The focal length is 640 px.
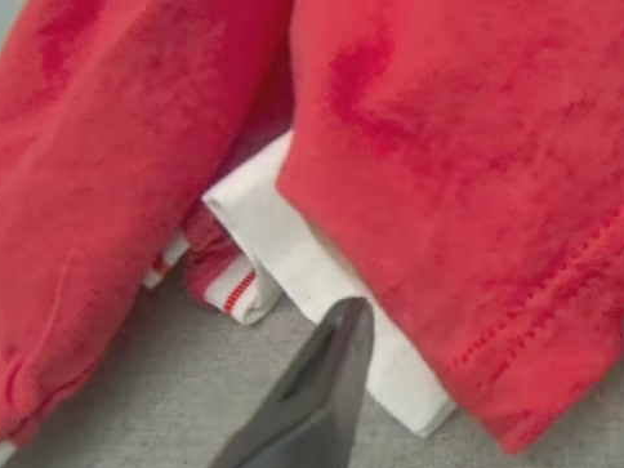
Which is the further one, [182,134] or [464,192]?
[182,134]

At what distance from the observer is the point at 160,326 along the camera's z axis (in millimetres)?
194

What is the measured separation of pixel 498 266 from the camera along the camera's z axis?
99 mm

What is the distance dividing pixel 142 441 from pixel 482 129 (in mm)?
118

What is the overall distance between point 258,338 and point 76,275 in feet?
0.143

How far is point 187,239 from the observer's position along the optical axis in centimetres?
17.1

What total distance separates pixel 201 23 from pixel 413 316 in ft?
0.290

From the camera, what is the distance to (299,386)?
9.0 cm

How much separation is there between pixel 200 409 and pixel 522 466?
0.085 m

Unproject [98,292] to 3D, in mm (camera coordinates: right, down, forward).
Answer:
(-49, 14, 166)

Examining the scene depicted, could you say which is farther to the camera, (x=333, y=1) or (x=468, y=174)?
(x=333, y=1)

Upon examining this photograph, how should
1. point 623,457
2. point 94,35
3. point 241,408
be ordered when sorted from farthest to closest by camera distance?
point 94,35
point 241,408
point 623,457

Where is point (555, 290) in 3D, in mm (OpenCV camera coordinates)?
(38, 9, 96)

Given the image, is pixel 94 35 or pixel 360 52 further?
pixel 94 35

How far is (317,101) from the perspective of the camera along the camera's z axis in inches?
4.38

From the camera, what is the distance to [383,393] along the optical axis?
4.73 inches

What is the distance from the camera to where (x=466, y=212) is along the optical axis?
102mm

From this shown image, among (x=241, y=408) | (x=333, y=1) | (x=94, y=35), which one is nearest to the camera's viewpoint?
(x=333, y=1)

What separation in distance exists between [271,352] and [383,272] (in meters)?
0.062

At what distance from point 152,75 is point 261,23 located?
27 millimetres

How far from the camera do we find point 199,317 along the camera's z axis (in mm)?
185

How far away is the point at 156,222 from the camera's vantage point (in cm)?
16.4

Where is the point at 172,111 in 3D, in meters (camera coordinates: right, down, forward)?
(-0.031, -0.028, 0.158)
